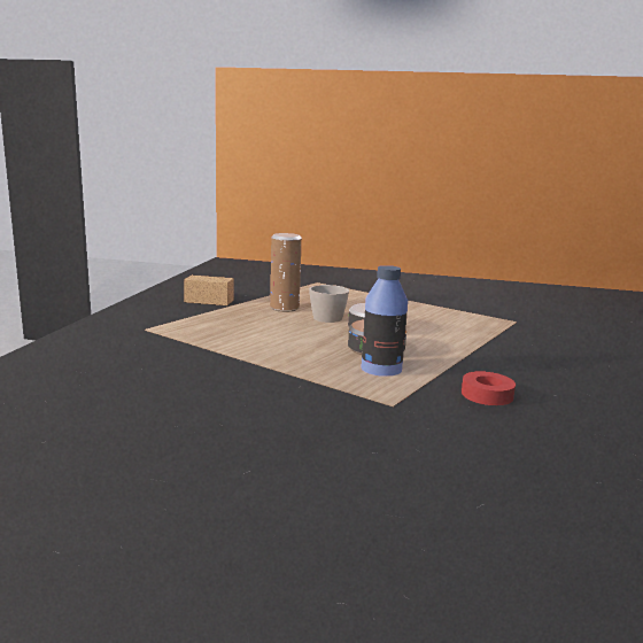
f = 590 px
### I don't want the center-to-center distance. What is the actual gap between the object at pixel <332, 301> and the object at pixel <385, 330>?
18.3 centimetres

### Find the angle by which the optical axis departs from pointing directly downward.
74°

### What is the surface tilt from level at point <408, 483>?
0°

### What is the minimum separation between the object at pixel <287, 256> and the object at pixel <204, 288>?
7.9 centimetres

